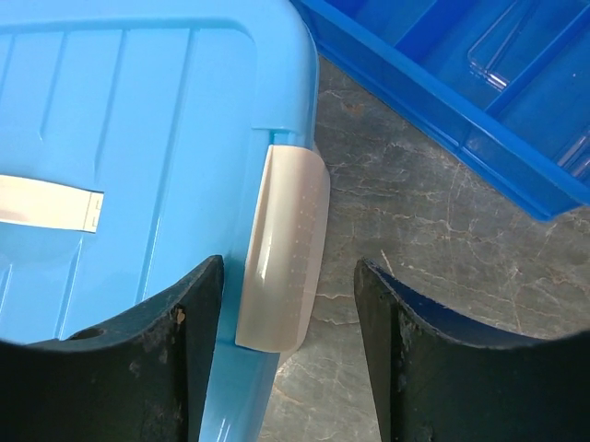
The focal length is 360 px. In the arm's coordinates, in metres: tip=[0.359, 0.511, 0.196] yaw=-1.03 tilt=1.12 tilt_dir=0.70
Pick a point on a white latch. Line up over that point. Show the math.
White latch: at (35, 203)
Going straight down, the gripper lands at: (288, 264)
Gap right in the picture ≈ -0.137 m
Gap up in the picture ≈ 0.037 m
Picture right, in the arm's axes = (cos(yaw), sin(yaw)) = (cos(-1.03), sin(-1.03)) = (0.515, -0.857)
Picture up, in the arm's axes = (-sin(yaw), cos(yaw)) = (0.857, 0.515)
Move = gap right × picture right + gap up × picture up = -0.137 × (0.515, -0.857) + 0.037 × (0.857, 0.515) = (-0.039, 0.136) m
New position = tip + move = (0.359, 0.511) + (-0.039, 0.136) = (0.320, 0.647) m
Distance to move = √((-0.039)² + 0.136²) = 0.141 m
Lined up before the move (within 0.02 m)? 0.141 ≥ 0.02, so no
